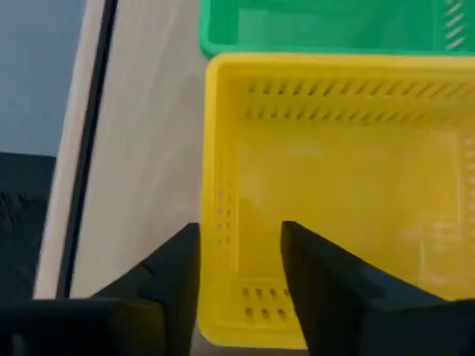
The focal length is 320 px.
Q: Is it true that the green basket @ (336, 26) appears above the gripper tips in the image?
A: yes
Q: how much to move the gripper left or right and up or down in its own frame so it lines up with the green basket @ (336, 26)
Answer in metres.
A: right by 0.067 meters, then up by 0.078 meters
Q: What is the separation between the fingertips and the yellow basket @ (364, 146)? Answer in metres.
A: 0.110 meters
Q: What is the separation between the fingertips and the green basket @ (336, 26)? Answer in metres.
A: 0.159 meters
